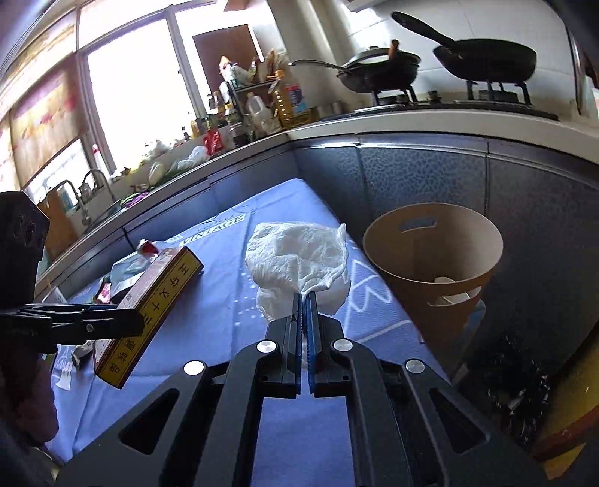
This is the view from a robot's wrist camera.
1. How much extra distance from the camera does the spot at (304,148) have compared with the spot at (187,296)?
54.7 centimetres
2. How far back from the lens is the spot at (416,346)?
14.4 centimetres
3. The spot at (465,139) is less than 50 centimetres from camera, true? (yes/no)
yes
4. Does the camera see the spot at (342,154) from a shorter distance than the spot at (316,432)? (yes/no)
no
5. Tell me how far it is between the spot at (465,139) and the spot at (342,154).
41.1 centimetres
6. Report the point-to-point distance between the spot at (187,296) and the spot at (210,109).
135.2 centimetres
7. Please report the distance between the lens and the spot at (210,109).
119.2 centimetres
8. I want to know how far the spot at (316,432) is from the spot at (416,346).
9.5 centimetres
